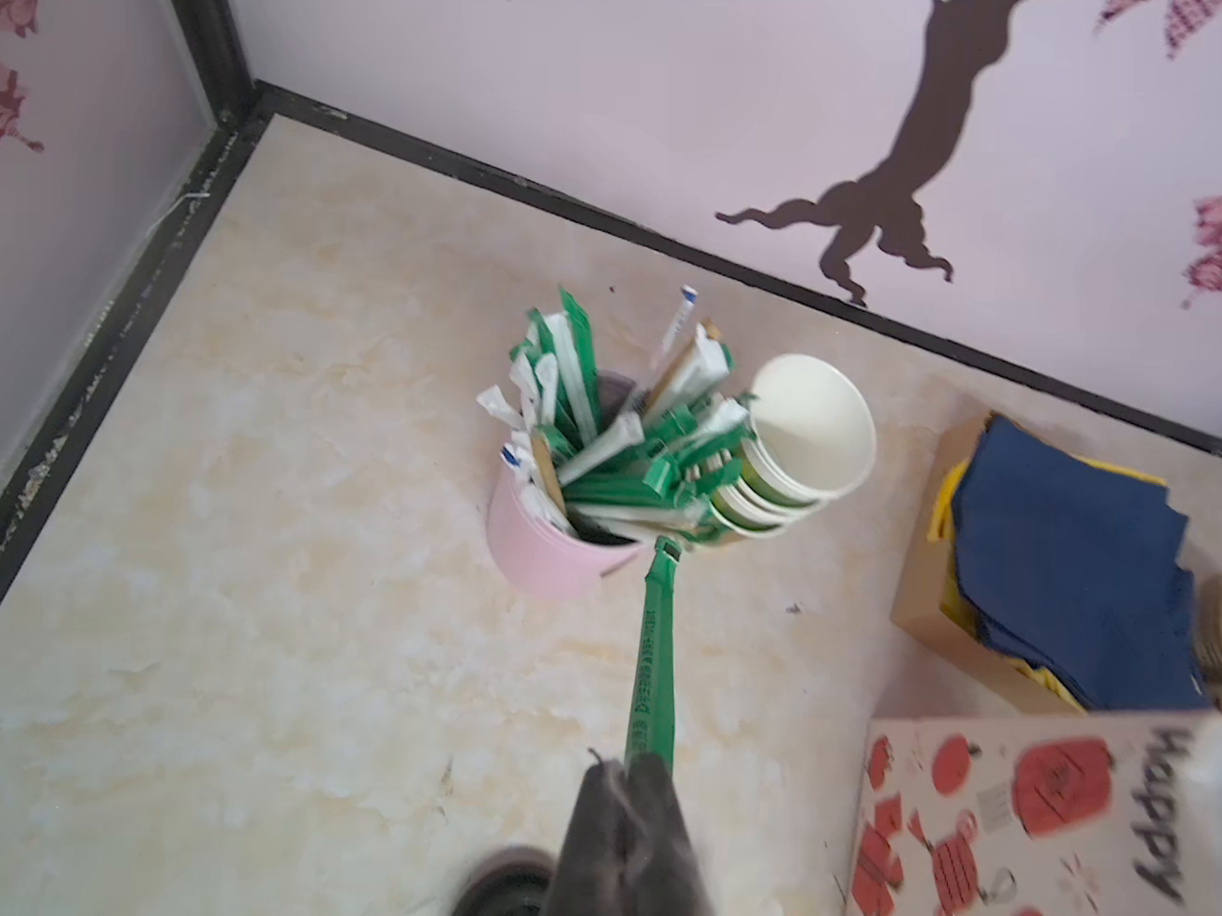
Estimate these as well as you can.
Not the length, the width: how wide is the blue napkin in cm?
22.7
